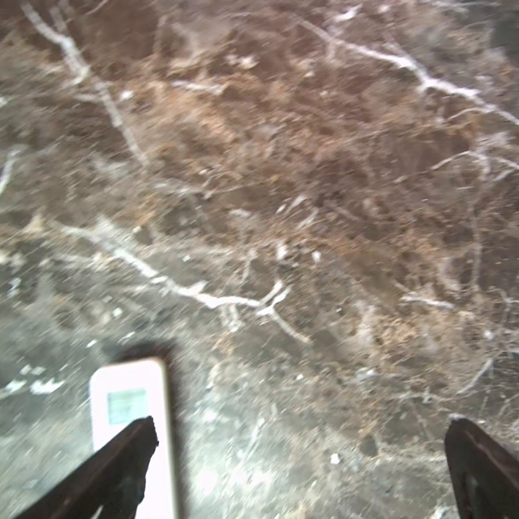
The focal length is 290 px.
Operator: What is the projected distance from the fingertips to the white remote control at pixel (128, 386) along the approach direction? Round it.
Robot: 9cm.
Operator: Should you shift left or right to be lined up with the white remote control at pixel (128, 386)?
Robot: Left.
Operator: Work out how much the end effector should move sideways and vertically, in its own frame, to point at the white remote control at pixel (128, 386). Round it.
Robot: 12cm left, 8cm down.
